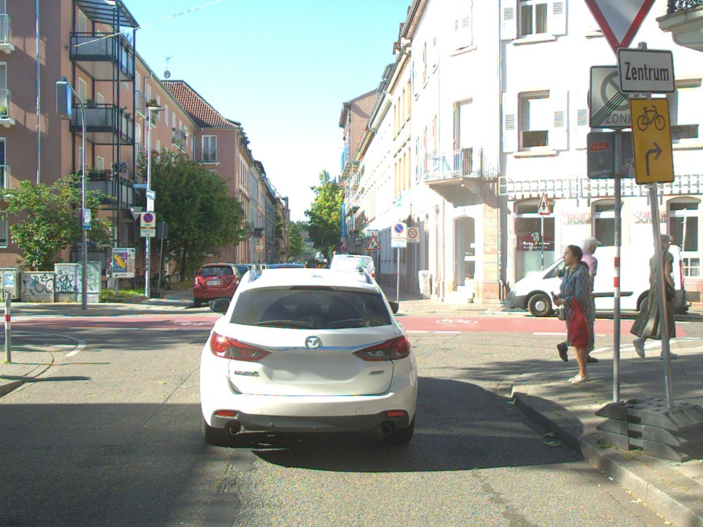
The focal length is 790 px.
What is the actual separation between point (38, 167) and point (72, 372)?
894 inches

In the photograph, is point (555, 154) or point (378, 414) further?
point (555, 154)

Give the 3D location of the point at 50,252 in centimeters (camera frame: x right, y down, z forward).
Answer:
(-1087, -39, 2836)

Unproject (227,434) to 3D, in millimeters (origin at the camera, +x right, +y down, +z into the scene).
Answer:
(-910, 1189, 5743)

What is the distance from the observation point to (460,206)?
94.7 ft

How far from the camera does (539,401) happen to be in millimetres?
8459

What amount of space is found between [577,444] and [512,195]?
70.4 ft

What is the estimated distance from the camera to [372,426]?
583cm

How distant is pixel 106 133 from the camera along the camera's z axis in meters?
32.3

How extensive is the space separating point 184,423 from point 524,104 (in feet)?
74.0

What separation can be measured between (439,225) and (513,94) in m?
6.50

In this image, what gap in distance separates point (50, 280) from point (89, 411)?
68.4 feet

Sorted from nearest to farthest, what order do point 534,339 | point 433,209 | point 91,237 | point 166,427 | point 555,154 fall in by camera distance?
point 166,427
point 534,339
point 555,154
point 91,237
point 433,209

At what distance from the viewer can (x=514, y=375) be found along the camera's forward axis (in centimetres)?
1068

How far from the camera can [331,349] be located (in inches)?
226

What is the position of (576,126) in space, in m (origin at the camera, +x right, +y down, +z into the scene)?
(7.64, -4.45, 26.76)

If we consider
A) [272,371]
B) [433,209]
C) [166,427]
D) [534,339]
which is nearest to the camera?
[272,371]

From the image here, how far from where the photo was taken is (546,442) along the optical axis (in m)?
6.91

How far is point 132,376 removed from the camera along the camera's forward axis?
33.5 feet

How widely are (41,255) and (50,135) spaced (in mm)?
5083

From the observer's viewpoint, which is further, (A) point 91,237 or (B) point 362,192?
(B) point 362,192

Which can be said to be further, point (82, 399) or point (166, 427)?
point (82, 399)

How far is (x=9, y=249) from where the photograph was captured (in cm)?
3095
